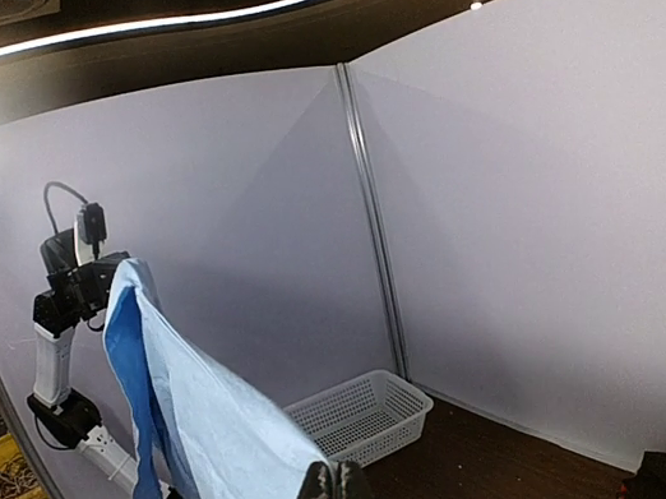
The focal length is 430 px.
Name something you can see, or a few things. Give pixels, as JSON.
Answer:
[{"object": "white mesh basket", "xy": [357, 419]}, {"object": "cloth", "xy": [217, 433]}]

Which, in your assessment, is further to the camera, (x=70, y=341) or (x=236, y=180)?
(x=236, y=180)

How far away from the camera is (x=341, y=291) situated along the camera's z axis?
3.819 ft

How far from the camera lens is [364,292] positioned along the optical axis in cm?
121.0

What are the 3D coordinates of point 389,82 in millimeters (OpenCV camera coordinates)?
(140, -409, 1004)

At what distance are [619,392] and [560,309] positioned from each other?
0.692ft

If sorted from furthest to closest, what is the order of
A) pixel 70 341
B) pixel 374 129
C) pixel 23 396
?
pixel 374 129, pixel 23 396, pixel 70 341

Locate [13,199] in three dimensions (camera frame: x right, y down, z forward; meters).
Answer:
(-0.648, -0.102, 0.708)

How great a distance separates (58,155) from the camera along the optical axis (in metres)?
0.754

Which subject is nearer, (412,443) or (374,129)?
(412,443)

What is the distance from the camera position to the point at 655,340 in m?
0.609

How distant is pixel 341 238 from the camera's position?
115.4cm

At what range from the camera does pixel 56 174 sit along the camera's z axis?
0.756 metres

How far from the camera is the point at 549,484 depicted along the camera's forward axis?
0.702m

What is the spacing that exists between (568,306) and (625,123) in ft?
1.209

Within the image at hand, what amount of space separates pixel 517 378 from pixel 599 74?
671mm

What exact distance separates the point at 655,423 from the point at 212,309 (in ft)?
3.208

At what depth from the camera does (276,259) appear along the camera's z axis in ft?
3.448
